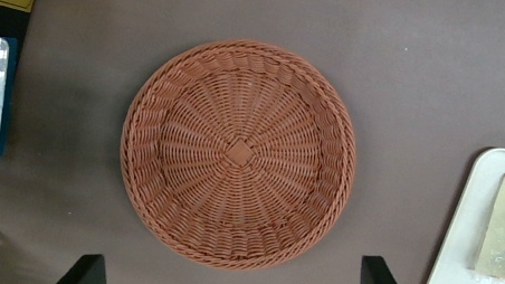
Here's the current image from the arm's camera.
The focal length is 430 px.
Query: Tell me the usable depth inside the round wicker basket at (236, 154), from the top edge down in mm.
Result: 45 mm
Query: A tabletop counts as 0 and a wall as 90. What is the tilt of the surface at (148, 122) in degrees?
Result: 52 deg
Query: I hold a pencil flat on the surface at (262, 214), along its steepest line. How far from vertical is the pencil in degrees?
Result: 78 deg
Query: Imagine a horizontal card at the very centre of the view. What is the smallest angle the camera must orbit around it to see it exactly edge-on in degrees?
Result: 79 deg
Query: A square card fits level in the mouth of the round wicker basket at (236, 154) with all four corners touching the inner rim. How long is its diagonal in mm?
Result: 271 mm
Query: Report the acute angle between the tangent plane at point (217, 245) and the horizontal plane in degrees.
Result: 53 deg
